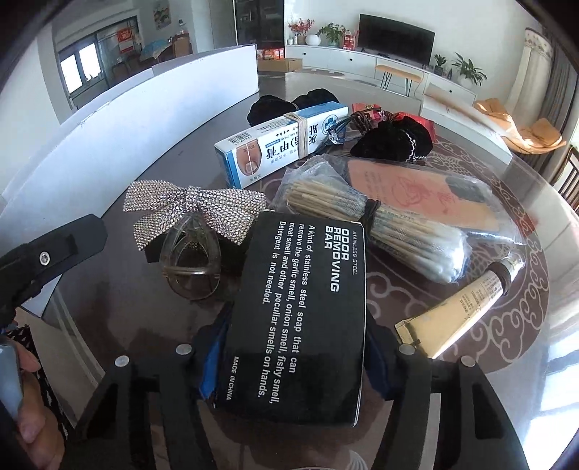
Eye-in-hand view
The photo places pixel column 265, row 120 at a depth of 0.19 meters.
The segment joining pixel column 239, row 78 and pixel column 354, row 217 has a length of 0.33 meters.
Measured from the camera, the closer of pixel column 245, row 111 and pixel column 451, row 319 is pixel column 451, row 319.
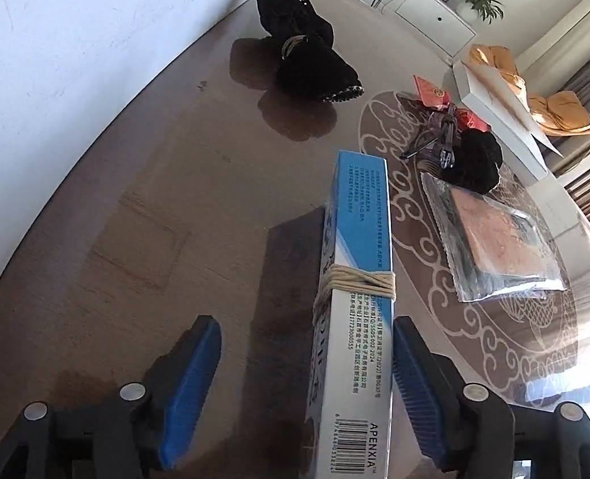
The photo places pixel column 480, row 251 at a depth of 0.24 meters.
The segment joining pixel column 480, row 251 and pixel column 38, row 177 has a length of 0.27 meters.
Measured from the camera, the closer of pixel column 388, row 133 and pixel column 38, row 177 is pixel column 38, row 177.
